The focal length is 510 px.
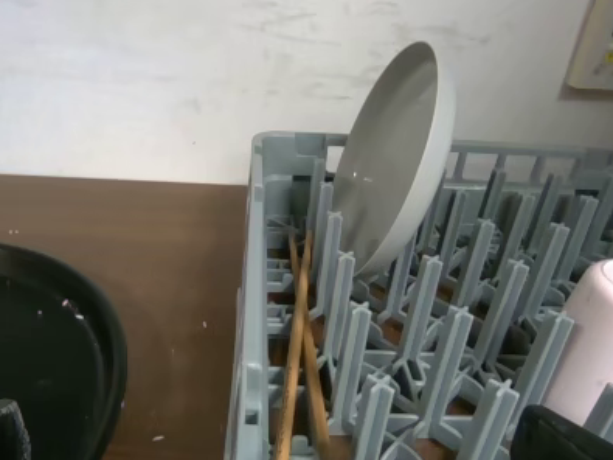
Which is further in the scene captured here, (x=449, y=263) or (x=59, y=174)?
(x=59, y=174)

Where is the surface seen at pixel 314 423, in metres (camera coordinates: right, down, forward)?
(0.004, 0.105, 0.271)

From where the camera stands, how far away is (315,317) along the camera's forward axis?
0.38 metres

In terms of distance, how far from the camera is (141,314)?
15.05 inches

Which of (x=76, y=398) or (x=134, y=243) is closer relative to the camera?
(x=76, y=398)

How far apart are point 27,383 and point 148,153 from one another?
0.34 meters

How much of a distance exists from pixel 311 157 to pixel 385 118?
9.1cm

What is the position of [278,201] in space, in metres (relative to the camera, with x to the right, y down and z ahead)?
(-0.028, -0.028, 0.497)

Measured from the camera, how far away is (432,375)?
0.29 m

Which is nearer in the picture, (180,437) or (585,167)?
(180,437)

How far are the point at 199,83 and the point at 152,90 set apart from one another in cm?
5.4

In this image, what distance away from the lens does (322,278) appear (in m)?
0.37

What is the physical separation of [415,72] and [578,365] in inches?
9.04

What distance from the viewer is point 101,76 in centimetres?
54.6

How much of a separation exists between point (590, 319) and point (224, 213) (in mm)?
371

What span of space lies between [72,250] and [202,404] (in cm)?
22.9

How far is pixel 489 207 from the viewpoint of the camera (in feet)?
1.53

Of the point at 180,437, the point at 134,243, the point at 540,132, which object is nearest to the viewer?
the point at 180,437

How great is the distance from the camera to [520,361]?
0.35 meters

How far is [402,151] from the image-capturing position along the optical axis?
1.266 feet

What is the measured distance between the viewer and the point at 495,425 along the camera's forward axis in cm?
22.7

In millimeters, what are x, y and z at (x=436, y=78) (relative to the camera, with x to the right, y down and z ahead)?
(80, -93, 321)

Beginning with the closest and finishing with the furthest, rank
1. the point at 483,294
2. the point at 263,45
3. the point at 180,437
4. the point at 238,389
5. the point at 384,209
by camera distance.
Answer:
the point at 238,389, the point at 180,437, the point at 384,209, the point at 483,294, the point at 263,45
